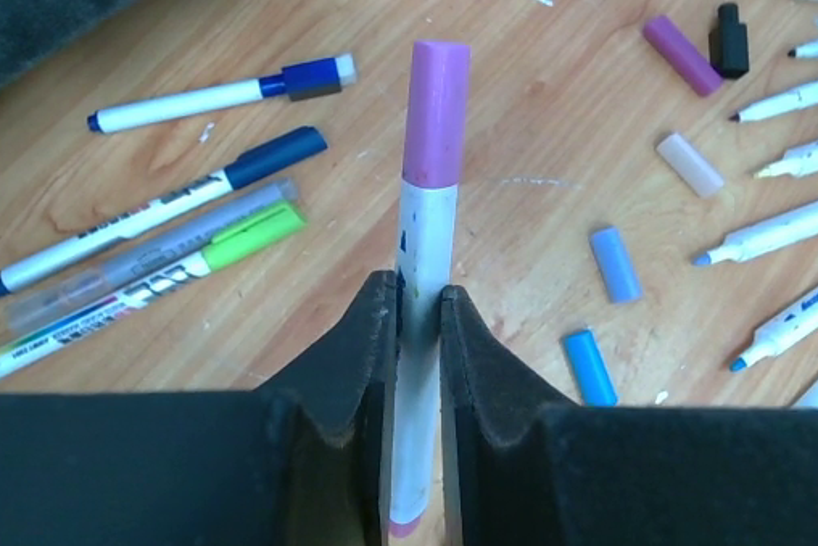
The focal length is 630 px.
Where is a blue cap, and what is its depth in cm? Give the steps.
Pixel: (609, 248)
Endpoints: (602, 229), (628, 300)
Size in pixels = sqrt((628 - 602)^2 + (300 - 229)^2) = 76 px
Physical size ≈ 3.0 cm
Depth = focal length * physical size / size in pixels = 630 * 3.0 / 76 = 24.9 cm
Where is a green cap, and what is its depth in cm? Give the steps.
Pixel: (276, 221)
Endpoints: (203, 258), (297, 211)
Size in pixels = sqrt((297 - 203)^2 + (258 - 211)^2) = 105 px
Physical size ≈ 4.1 cm
Depth = focal length * physical size / size in pixels = 630 * 4.1 / 105 = 24.6 cm
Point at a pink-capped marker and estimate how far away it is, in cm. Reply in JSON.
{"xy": [440, 66], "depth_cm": 12.7}
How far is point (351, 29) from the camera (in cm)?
27.9
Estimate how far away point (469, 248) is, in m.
0.263
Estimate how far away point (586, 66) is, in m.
0.283
